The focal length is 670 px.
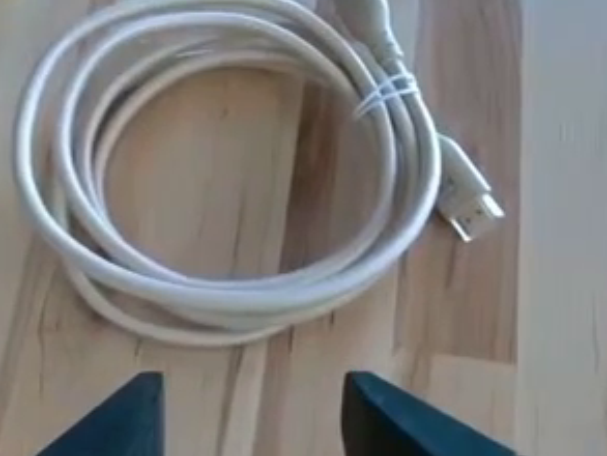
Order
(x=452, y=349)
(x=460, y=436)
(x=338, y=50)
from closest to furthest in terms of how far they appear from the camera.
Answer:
(x=460, y=436) < (x=452, y=349) < (x=338, y=50)

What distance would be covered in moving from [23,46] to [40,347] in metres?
0.14

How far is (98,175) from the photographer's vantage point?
26.2 cm

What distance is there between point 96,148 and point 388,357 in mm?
142

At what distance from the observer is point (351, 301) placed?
0.25 metres

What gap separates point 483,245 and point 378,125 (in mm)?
61

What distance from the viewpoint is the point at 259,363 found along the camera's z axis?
24.1 centimetres

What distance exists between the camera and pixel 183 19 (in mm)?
263

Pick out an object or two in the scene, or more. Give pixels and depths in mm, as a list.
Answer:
- coil (228,156): 274 mm

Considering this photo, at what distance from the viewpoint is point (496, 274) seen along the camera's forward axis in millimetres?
265

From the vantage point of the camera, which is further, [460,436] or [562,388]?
[562,388]

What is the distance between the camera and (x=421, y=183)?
0.805ft

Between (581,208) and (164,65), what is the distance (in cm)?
17.8

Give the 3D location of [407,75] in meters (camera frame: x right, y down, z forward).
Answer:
(0.038, -0.058, 0.271)

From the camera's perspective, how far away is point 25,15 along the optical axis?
293 mm

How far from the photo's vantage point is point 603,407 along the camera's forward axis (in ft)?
0.81

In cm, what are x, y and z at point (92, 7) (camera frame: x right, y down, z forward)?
(-9.6, -9.9, 29.8)

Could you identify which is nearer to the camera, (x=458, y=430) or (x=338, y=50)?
(x=458, y=430)
